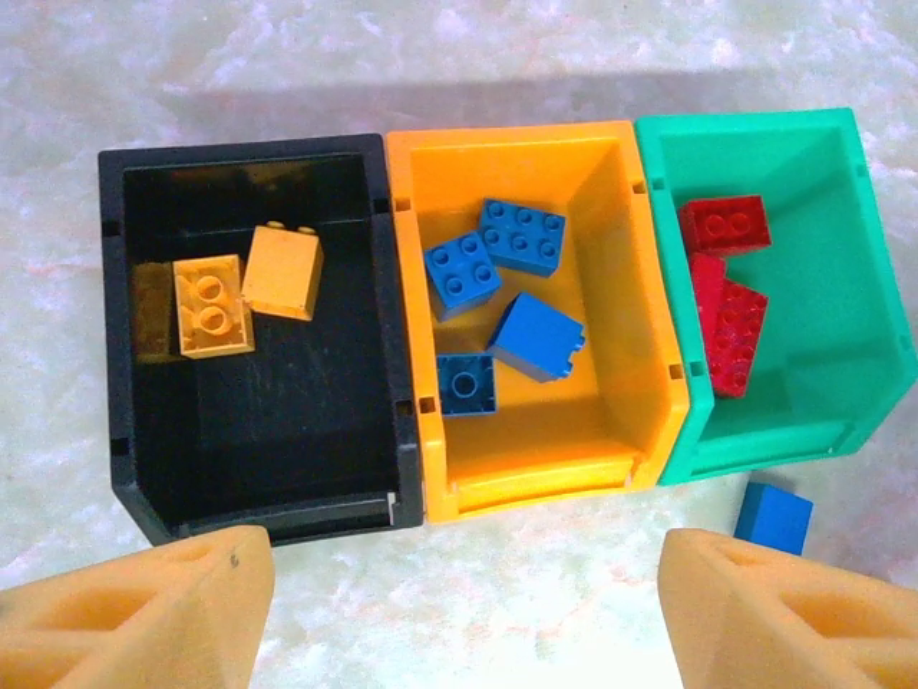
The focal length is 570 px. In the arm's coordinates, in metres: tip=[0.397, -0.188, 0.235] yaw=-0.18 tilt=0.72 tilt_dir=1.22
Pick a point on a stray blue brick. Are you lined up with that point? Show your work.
Stray blue brick: pixel (775, 517)
Going straight down, the gripper lands at: (415, 480)
Error right in the image: about 0.207 m
Error up in the image: about -0.021 m
Image right, in the arm's axes = (cos(yaw), sin(yaw)) = (cos(-0.18), sin(-0.18)) = (0.984, -0.179)
Image up, in the arm's axes = (-sin(yaw), cos(yaw)) = (0.179, 0.984)
Move = error right * image right + error up * image up = 0.207 * (0.984, -0.179) + (-0.021) * (0.179, 0.984) = (0.200, -0.058) m
Target = tip + move = (0.397, -0.188) + (0.200, -0.058) = (0.597, -0.246) m
Distance to move = sqrt(0.200^2 + (-0.058)^2) = 0.208 m
Lined up (within 0.02 m)? 0.208 >= 0.02, so no
